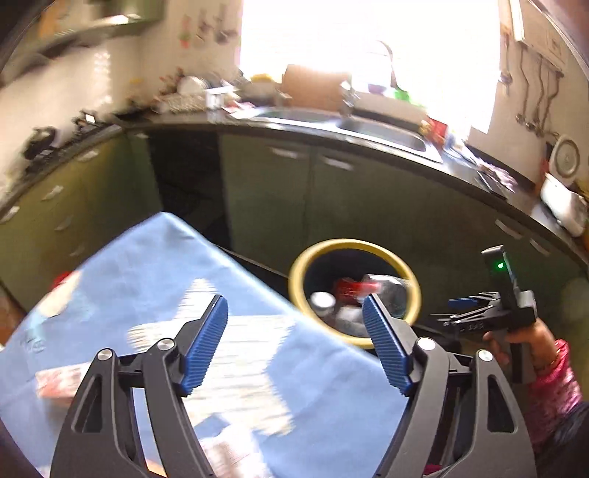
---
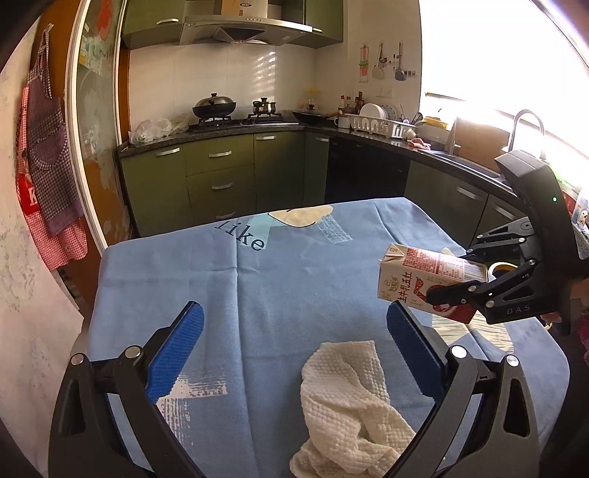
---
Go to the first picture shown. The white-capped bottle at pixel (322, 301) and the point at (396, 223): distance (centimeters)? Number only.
43
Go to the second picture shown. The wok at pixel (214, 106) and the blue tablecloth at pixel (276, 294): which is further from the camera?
wok
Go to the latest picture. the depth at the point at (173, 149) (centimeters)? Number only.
115
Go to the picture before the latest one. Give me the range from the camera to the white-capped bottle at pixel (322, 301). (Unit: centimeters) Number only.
42
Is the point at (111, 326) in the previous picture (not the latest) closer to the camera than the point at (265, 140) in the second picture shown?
yes
